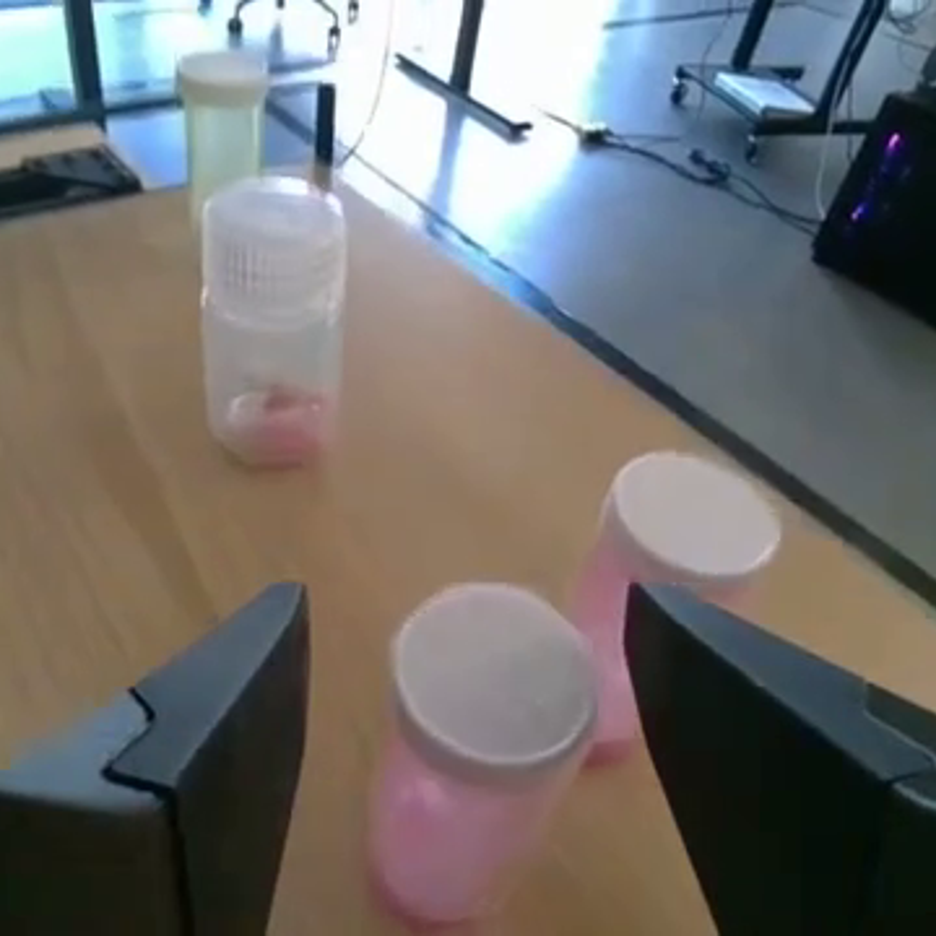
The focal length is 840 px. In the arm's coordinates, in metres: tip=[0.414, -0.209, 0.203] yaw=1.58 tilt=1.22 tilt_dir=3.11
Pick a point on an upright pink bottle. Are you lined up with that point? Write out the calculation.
Upright pink bottle: at (484, 742)
Where the gripper would land, going straight down: (480, 628)
Offset right in the image ≈ -0.001 m
Offset up in the image ≈ -0.016 m
Image right, in the arm's axes = (cos(yaw), sin(yaw)) = (cos(1.58), sin(1.58)) = (-0.009, 1.000)
Image up, in the arm's axes = (-sin(yaw), cos(yaw)) = (-1.000, -0.009)
Move = offset right × image right + offset up × image up = -0.001 × (-0.009, 1.000) + (-0.016) × (-1.000, -0.009) = (0.016, -0.001) m
Target = tip + move = (0.414, -0.209) + (0.016, -0.001) = (0.430, -0.210) m
Length of the move = √(0.016² + (-0.001)²) = 0.016 m
Lined up (within 0.02 m)? 0.016 < 0.02, so yes
